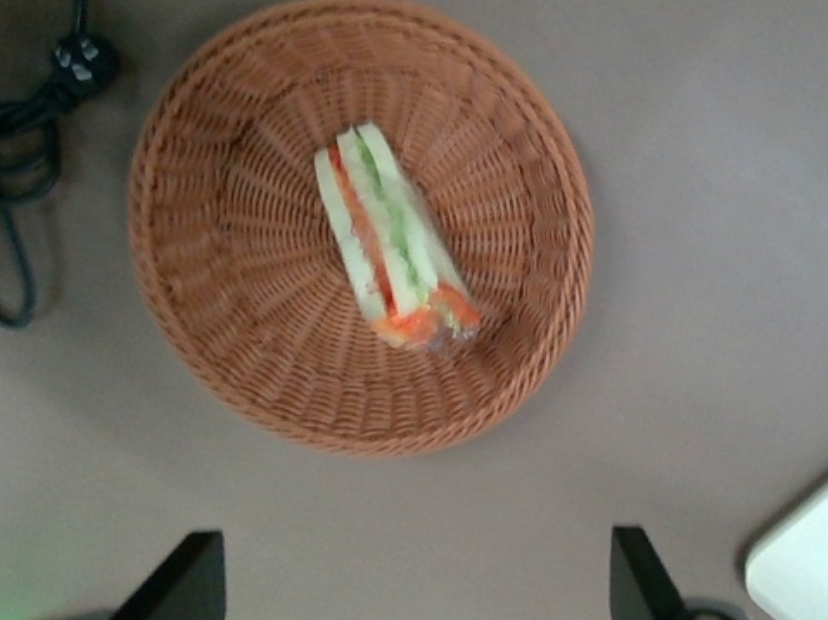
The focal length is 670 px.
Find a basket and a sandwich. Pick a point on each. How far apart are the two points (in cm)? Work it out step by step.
Basket: pixel (249, 351), depth: about 46.3 cm
Sandwich: pixel (393, 244), depth: about 36.4 cm
Difference in the image plane: about 13.6 cm
Depth difference = 46.3 - 36.4 = 9.9 cm
Straight-line distance = sqrt(difference in the image plane^2 + depth difference^2) = sqrt(13.6^2 + 9.9^2) = 16.8 cm
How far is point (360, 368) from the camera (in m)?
0.479
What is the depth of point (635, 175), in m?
0.457
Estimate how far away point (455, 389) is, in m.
0.463
